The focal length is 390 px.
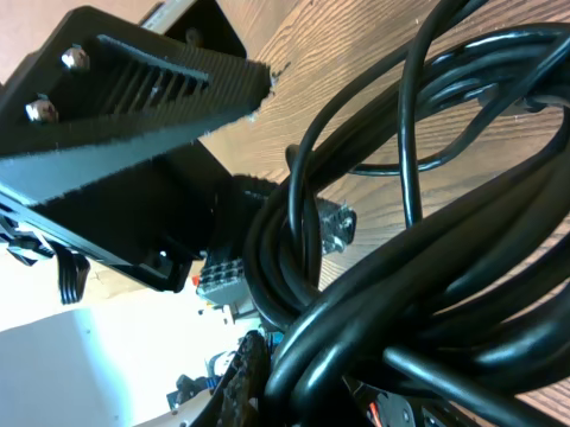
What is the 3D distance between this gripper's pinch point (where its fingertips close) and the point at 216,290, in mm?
85

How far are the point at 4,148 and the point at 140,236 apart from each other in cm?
6.7

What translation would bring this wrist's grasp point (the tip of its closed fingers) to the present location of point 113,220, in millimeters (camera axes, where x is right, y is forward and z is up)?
(-67, 52, 32)

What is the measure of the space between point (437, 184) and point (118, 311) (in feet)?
13.355

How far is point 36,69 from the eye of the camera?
110 millimetres

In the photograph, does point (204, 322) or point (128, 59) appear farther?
point (204, 322)

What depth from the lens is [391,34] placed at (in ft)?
0.841

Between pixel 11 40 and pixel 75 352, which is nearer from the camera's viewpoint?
pixel 11 40

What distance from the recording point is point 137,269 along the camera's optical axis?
0.540 feet

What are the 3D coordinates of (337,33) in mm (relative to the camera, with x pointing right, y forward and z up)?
(45, 320, 151)

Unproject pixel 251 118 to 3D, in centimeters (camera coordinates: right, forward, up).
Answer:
(-5.6, 64.6, 16.0)

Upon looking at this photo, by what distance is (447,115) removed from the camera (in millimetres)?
227

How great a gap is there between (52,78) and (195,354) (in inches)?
162.28

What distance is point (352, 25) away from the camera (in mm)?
298

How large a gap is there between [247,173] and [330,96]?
0.450 m

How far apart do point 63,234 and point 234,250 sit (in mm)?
70

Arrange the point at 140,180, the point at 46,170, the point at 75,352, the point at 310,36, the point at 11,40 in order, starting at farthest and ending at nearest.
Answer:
the point at 75,352, the point at 11,40, the point at 310,36, the point at 140,180, the point at 46,170

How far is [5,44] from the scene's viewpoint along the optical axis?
2.445ft

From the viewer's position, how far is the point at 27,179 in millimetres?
103

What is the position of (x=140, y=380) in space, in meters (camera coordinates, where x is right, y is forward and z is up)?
(-1.409, 3.802, -1.634)

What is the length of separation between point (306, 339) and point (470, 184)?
186 millimetres

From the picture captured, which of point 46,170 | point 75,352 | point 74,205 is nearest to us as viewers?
point 46,170

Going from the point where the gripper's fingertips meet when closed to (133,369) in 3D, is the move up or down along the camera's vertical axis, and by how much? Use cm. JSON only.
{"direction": "down", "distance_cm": 149.3}

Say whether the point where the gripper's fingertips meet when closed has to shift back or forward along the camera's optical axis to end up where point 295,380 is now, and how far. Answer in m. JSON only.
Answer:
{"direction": "back", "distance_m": 0.021}

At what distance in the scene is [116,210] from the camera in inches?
5.85

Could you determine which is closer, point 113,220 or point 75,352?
point 113,220

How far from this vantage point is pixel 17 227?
0.527 feet
